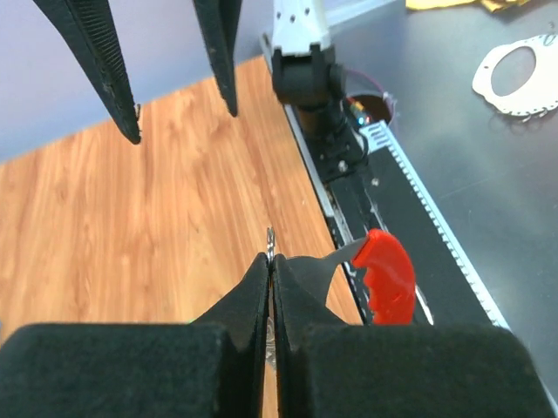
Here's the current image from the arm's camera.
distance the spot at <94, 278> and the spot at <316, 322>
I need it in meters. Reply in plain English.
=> Measured point to point, the spot at <94, 278> and the spot at <316, 322> are 0.548 m apart.
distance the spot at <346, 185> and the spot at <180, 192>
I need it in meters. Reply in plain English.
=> Measured point to point, the spot at <346, 185> and the spot at <180, 192> are 0.261 m apart.
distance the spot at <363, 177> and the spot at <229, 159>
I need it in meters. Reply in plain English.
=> Measured point to point, the spot at <363, 177> and the spot at <229, 159> are 0.216 m apart.
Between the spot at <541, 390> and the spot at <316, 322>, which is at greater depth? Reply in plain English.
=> When the spot at <541, 390> and the spot at <316, 322> are compared by camera distance, the farther is the spot at <316, 322>.
